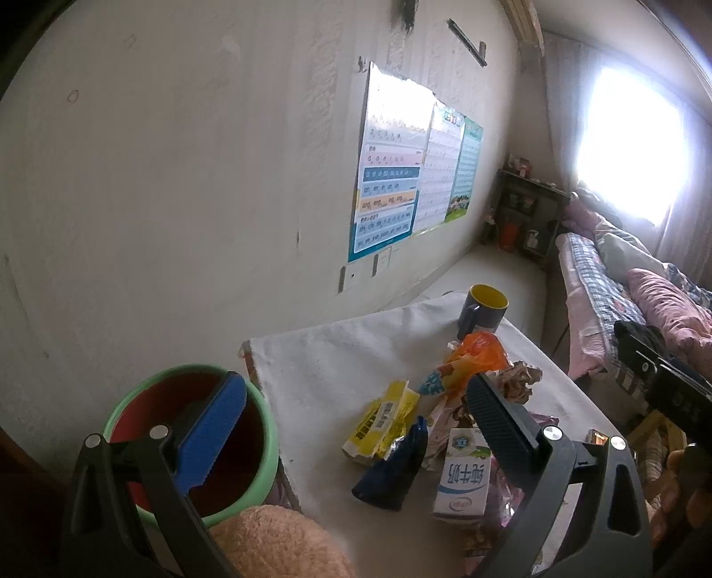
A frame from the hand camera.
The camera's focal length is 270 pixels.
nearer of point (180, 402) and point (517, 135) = Point (180, 402).
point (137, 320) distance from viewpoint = 0.37 m.
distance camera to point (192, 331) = 0.48 m.
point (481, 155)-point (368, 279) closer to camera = Point (368, 279).
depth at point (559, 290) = 1.35 m.
